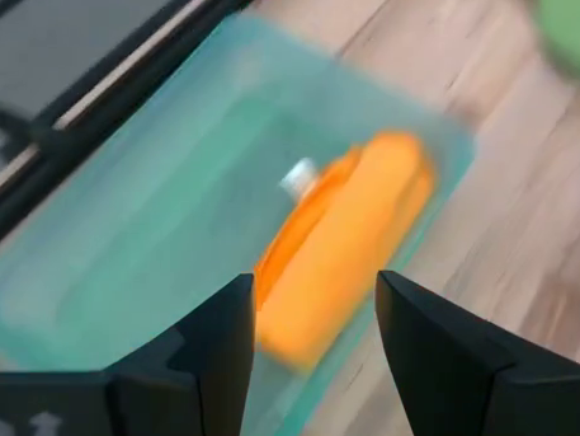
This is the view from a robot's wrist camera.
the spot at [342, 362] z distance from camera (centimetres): 26
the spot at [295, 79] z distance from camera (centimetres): 33
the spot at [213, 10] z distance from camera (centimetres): 35
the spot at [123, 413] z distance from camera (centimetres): 4
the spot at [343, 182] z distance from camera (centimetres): 26
